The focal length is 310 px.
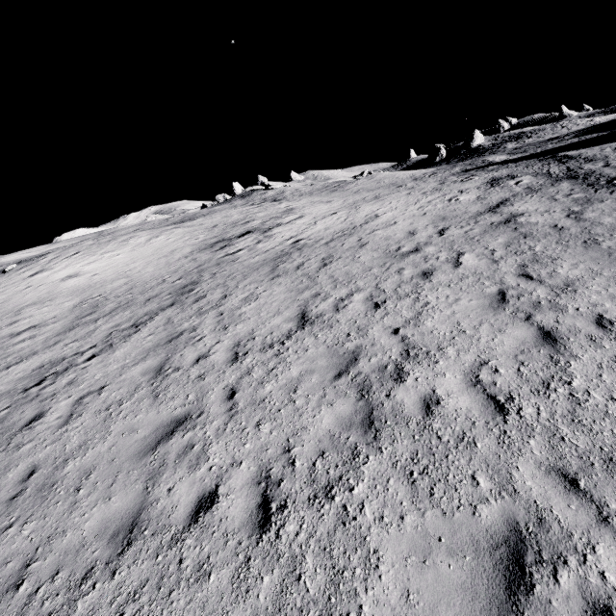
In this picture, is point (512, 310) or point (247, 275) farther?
point (247, 275)

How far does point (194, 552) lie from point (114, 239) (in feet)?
72.9

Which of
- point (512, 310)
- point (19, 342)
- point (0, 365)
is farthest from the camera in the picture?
point (19, 342)

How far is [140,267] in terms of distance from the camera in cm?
1670

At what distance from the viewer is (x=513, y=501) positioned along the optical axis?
13.0ft

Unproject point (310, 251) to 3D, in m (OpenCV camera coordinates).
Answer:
(0.11, -2.58, 14.09)

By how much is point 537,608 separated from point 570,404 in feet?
9.86

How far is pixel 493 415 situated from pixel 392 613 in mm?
3150

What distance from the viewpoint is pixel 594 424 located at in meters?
4.57

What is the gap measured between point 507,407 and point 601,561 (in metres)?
2.11

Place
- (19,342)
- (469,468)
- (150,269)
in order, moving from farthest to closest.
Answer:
1. (150,269)
2. (19,342)
3. (469,468)

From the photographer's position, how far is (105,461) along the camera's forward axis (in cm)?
597

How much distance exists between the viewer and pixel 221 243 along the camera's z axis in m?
18.6

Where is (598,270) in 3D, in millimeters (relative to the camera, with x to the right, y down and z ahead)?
(7431, -949, 7887)

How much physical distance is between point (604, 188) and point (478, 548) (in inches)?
631

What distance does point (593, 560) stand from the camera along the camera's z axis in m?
3.33

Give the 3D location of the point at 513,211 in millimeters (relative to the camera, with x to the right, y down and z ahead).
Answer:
(8637, -4066, 12945)

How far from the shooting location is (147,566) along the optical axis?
421cm

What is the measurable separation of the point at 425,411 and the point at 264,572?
3.38m

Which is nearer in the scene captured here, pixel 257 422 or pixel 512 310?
pixel 257 422

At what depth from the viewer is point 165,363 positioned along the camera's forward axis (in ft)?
27.9

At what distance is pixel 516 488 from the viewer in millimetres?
4074

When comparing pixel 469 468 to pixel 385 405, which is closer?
pixel 469 468
